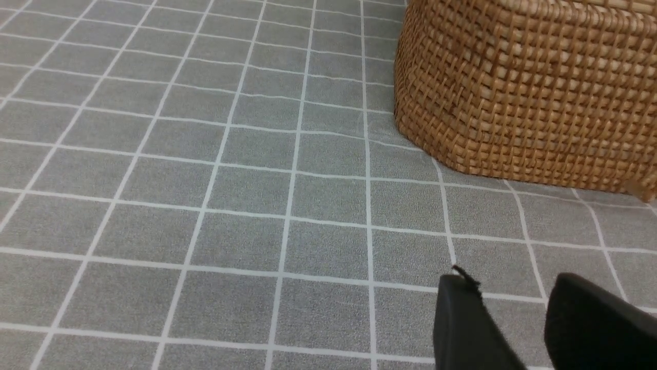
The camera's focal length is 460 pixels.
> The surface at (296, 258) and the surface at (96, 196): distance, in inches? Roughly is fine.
roughly 5 in
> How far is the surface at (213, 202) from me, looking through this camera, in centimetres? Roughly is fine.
roughly 26 cm
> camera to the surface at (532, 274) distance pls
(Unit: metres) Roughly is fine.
roughly 0.26 m
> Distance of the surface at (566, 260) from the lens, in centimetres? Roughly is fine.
roughly 27 cm
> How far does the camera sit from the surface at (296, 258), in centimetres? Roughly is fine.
roughly 24 cm
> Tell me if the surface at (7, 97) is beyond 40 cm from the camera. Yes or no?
no
